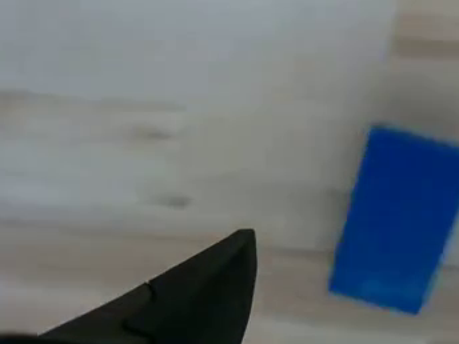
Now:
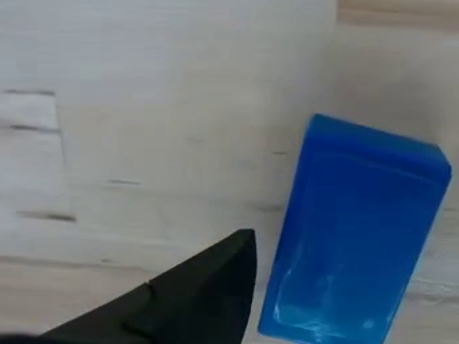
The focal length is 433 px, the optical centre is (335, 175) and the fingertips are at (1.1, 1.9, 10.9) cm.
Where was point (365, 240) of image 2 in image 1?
[410, 218]
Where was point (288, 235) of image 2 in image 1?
[351, 216]
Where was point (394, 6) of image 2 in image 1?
[433, 41]
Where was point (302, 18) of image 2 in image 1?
[365, 51]
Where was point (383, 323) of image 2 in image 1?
[423, 286]
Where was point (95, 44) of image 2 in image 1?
[215, 72]
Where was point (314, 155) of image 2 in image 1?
[373, 156]
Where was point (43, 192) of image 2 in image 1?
[167, 182]
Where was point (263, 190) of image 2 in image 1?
[335, 181]
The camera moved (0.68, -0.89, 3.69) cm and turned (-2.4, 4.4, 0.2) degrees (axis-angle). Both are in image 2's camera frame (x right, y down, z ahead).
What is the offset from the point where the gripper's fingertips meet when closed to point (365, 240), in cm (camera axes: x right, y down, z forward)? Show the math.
Same point in image 1: (410, 218)
Lens distortion: small
With the camera's turn undone = (410, 218) rotated by (2.4, -4.4, -0.2) degrees = (376, 199)
Parallax in y = 199 - 240 = -41 px
Pixels from centre = 199 - 175 = 24 px
Depth = (focal length * move down - pixels from centre * move ahead) / parallax = (433 * (-0.89) - 24 * 3.69) / (-41) = (-385.37 - 88.56) / (-41) = -473.93 / (-41) = 11.6 cm
Right of the camera = (x - centre x) * depth / focal length = (365 - 335) * 11.6 / 433 = 0.8 cm
Down from the camera = (y - centre y) * depth / focal length = (240 - 175) * 11.6 / 433 = 1.7 cm
Offset = (right, down, depth) - fingertips = (0.8, 1.7, 11.6) - (1.1, 1.9, 10.9) = (-0.3, -0.2, 0.7) cm
Between the fingers? maybe
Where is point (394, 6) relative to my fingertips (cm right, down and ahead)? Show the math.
Same point in image 1: (433, 41)
Lens distortion: small
With the camera's turn undone = (433, 41) rotated by (2.4, -4.4, -0.2) degrees = (399, 23)
Parallax in y = 23 - 6 = 17 px
Pixels from centre = 23 - 175 = -152 px
Depth = (focal length * move down - pixels from centre * move ahead) / parallax = (433 * (-0.89) - (-152) * 3.69) / 17 = (-385.37 - (-560.88)) / 17 = 175.51 / 17 = 10.3 cm
Right of the camera = (x - centre x) * depth / focal length = (394 - 335) * 10.3 / 433 = 1.4 cm
Down from the camera = (y - centre y) * depth / focal length = (6 - 175) * 10.3 / 433 = -4.0 cm
Offset = (right, down, depth) - fingertips = (1.4, -4.0, 10.3) - (1.1, 1.9, 10.9) = (0.3, -5.9, -0.6) cm
Between the fingers? no
